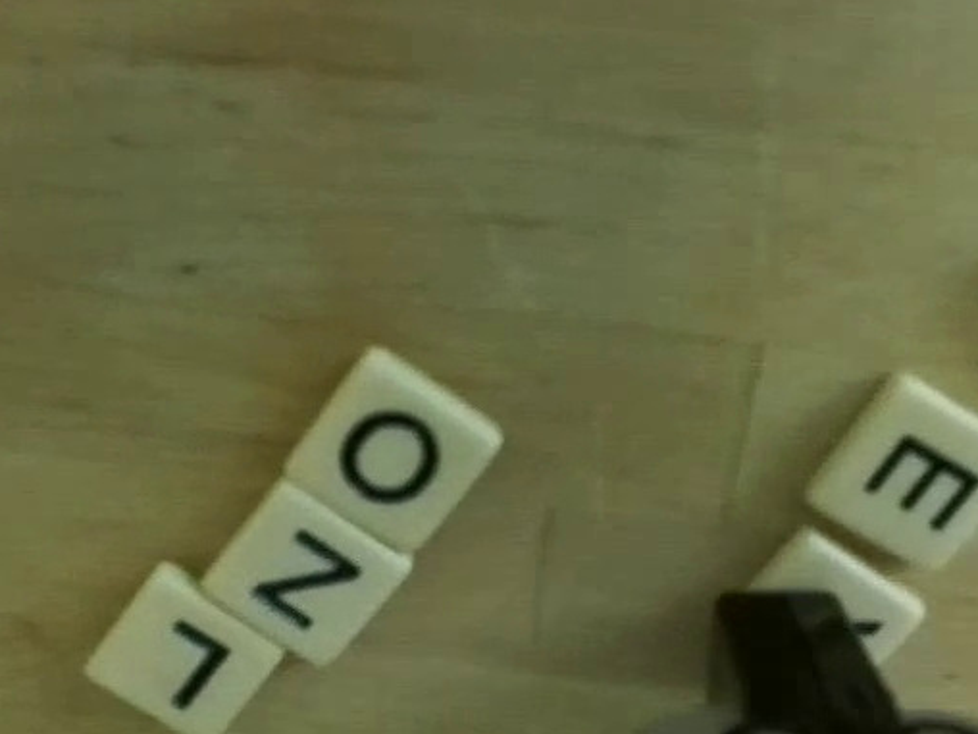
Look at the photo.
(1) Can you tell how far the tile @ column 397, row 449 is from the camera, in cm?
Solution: Roughly 16.0 cm from the viewpoint.
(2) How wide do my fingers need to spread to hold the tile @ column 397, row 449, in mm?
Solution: Around 18 mm, I'd say.
